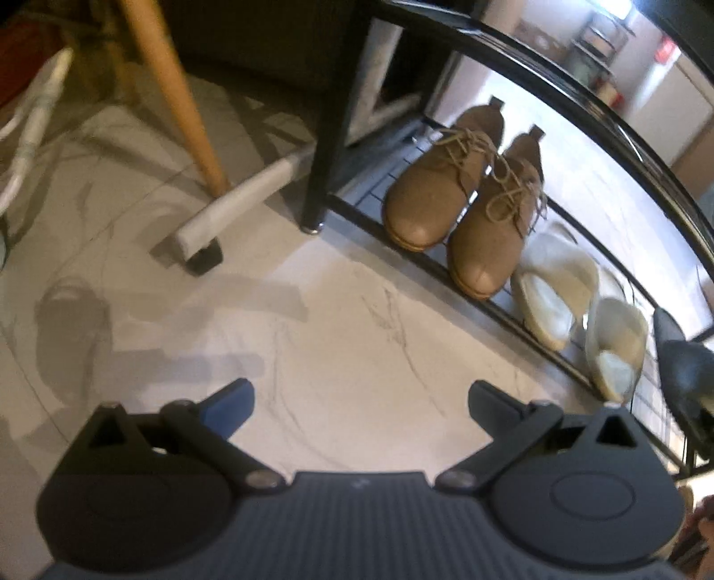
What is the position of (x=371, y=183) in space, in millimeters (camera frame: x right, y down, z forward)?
(17, -166, 437)

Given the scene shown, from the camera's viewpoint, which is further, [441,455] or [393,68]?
[393,68]

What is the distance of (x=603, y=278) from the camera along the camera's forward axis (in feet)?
1.33

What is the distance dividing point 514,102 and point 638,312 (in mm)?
1013

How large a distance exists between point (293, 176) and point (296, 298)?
0.422ft

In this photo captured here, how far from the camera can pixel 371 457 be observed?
26.9 cm

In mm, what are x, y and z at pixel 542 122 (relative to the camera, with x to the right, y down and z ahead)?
(678, -668, 945)

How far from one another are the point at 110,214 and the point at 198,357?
23.0 cm

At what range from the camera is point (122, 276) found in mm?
282

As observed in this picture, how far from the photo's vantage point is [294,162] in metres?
0.31

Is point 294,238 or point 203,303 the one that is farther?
point 294,238

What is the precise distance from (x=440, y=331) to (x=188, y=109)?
0.35m

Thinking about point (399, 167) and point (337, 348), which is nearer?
point (337, 348)

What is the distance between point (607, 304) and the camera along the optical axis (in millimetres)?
342

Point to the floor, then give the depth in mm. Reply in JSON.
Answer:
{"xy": [334, 312], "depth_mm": 330}

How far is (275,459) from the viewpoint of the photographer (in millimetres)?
247

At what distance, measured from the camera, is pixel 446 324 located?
36.0 centimetres

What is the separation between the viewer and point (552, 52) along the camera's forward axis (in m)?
1.57
